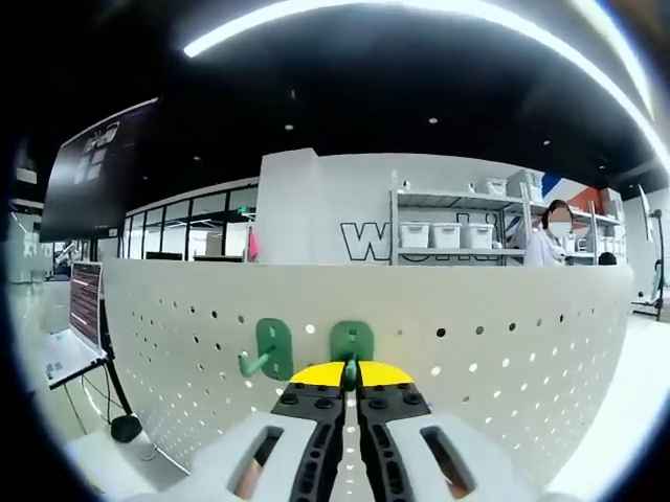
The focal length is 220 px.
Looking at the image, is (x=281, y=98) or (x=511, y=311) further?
(x=281, y=98)

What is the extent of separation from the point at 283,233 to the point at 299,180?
0.71 meters

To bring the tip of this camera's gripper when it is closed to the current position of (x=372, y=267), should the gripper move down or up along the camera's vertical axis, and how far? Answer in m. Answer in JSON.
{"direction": "up", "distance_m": 0.050}

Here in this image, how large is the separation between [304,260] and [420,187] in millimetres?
1655

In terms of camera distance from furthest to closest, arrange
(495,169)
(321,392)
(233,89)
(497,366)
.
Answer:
(495,169) → (233,89) → (497,366) → (321,392)

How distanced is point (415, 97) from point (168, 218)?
5.02m

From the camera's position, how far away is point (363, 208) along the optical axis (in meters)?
2.61

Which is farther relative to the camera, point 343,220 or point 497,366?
point 343,220

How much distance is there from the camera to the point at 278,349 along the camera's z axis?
0.408ft

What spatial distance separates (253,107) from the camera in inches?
72.14

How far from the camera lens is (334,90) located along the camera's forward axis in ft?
5.62

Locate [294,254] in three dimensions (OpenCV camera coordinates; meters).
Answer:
(-0.624, -0.032, 2.551)

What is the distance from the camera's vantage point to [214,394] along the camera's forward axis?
0.13 metres

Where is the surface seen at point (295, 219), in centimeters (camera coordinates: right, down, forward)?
(-62.5, -46.0, 258.0)

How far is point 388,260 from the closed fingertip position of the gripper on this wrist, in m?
2.44

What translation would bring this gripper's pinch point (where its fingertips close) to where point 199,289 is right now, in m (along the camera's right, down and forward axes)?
(-0.121, -0.032, 0.008)

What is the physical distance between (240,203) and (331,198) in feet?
6.08

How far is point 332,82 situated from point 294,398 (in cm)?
228.9

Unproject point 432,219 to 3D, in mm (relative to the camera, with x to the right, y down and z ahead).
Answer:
(1017, -460, 2498)

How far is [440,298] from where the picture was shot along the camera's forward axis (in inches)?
4.43

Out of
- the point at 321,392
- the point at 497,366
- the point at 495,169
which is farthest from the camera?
the point at 495,169

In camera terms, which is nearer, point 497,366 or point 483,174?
point 497,366

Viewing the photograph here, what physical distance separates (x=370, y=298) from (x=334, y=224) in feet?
8.41

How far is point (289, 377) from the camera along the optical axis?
12.4 cm

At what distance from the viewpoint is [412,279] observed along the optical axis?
115 millimetres

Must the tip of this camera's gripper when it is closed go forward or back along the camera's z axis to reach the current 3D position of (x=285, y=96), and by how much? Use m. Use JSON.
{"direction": "forward", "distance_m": 1.623}

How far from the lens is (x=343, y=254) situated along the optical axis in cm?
261.1
